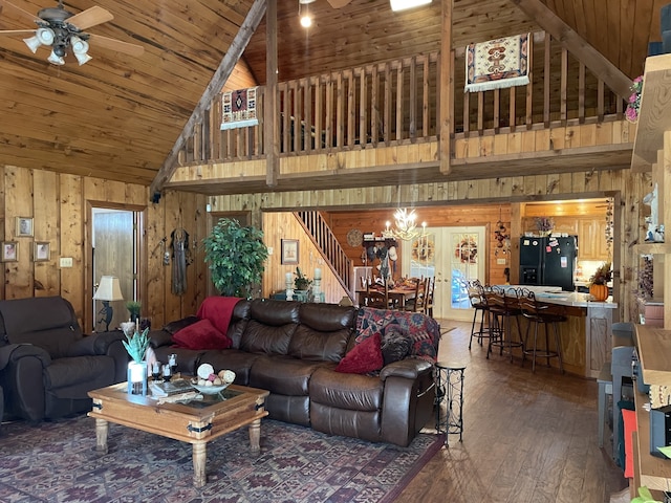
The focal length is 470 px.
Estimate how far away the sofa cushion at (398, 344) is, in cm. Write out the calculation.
Endpoints: (391, 322), (391, 363)
Actual size: about 35.0 cm
Size in pixels = 363 - 322 = 41 px
Depth = focal length * actual size / size in pixels = 470 * 35.0 / 41 = 401.2 cm
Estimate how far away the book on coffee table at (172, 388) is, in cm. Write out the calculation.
Endpoints: (148, 390), (191, 383)
Actual size: about 31.8 cm
Size in pixels = sqrt((191 - 148)^2 + (390 - 383)^2) = 44 px
Depth = focal length * actual size / size in pixels = 470 * 31.8 / 44 = 339.7 cm
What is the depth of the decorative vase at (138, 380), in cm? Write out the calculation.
Endpoints: (137, 361), (137, 395)
Actual size: about 24.6 cm
Size in pixels = 395 - 361 = 34 px
Depth = focal length * actual size / size in pixels = 470 * 24.6 / 34 = 340.1 cm
